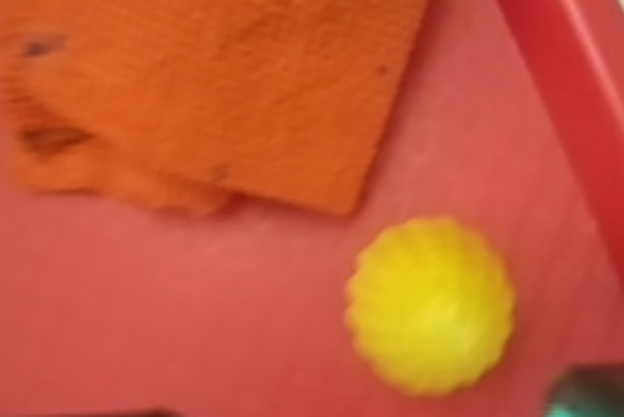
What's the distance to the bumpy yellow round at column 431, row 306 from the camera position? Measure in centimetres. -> 12.2 cm.
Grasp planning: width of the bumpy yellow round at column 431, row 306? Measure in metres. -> 0.033 m.
